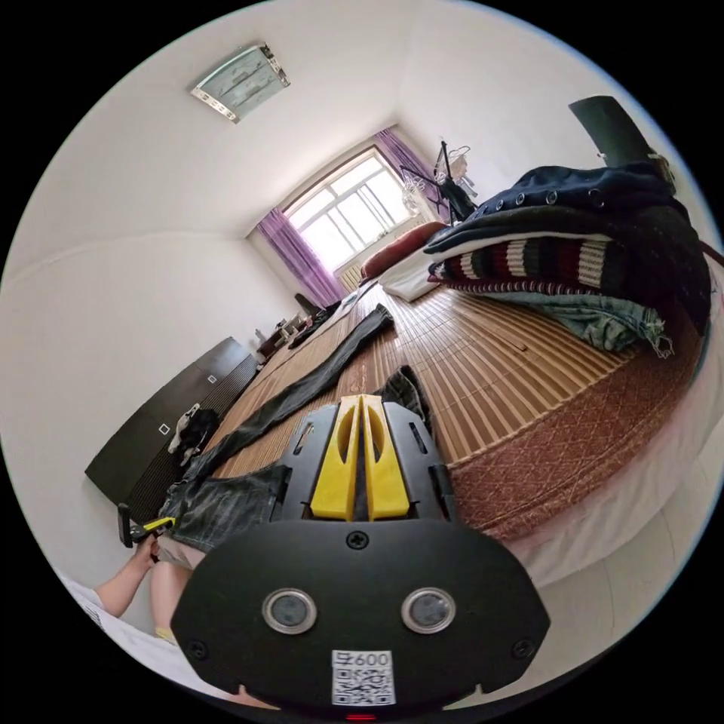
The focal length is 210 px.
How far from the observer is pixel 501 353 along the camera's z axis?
0.680 ft

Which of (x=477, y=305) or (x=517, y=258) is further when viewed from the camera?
(x=477, y=305)

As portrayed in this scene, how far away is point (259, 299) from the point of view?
11.038 feet

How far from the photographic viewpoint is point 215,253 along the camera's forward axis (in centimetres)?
275.4

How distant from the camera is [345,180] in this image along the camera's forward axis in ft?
11.385

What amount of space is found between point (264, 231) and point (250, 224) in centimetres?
37.9

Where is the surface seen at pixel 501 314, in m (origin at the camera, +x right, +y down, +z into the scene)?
(0.199, -0.080, 0.260)

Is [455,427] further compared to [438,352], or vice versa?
[438,352]

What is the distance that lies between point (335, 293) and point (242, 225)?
2532 mm

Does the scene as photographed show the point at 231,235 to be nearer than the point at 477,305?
No

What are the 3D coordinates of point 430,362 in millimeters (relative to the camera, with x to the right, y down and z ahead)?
(95, -11, 287)

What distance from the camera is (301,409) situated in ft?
1.690

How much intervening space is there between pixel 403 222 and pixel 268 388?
172.86 inches

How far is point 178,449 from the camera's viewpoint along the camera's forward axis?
1.072 metres

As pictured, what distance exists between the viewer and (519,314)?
234 millimetres

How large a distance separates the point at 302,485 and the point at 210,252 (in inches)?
161.52

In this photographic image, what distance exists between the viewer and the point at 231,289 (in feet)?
9.249

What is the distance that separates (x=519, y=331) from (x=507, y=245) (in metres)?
0.112

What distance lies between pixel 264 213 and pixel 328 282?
83.98 inches

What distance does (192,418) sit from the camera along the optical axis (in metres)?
1.133

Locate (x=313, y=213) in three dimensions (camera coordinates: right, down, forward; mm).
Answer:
(-1070, -3414, 3834)

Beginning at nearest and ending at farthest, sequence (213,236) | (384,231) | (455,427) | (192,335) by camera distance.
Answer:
(455,427), (192,335), (213,236), (384,231)

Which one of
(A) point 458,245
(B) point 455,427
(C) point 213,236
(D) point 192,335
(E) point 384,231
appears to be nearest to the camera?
(B) point 455,427
